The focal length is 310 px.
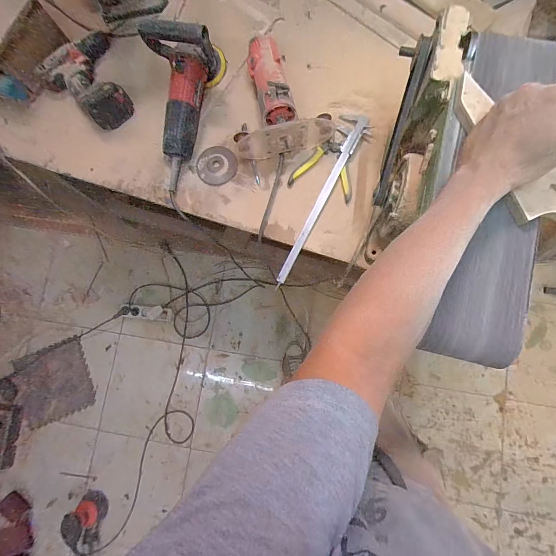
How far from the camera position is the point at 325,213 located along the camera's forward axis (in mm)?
639

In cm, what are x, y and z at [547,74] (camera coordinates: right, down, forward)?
(32.4, -24.6, 37.0)

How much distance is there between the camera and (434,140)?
0.40 metres

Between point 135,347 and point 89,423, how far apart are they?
358 millimetres

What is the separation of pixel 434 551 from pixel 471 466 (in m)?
1.17

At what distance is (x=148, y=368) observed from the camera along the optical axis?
1.33m

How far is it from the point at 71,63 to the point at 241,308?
0.92 m

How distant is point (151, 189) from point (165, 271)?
753 millimetres

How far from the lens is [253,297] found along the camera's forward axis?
131.4 centimetres

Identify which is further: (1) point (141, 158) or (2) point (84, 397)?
(2) point (84, 397)

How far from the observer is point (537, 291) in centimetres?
126.5

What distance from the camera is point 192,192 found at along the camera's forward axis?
0.66 meters

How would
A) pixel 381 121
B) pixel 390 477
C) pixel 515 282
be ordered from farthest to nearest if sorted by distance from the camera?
pixel 381 121 → pixel 390 477 → pixel 515 282

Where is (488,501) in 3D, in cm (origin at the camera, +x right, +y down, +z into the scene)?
(78.2, 83.1, 115.1)

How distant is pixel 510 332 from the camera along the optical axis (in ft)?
1.10

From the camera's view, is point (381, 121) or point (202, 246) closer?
point (381, 121)

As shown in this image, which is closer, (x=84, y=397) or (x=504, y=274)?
(x=504, y=274)

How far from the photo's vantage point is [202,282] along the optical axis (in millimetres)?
1343

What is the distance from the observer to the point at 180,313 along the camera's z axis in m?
1.33

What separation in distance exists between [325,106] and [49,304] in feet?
4.62

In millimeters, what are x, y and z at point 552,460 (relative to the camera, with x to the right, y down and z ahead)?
(1029, 683, 1156)

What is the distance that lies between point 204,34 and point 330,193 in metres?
0.36

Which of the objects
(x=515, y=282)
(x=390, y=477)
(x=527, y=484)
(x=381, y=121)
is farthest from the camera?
(x=527, y=484)
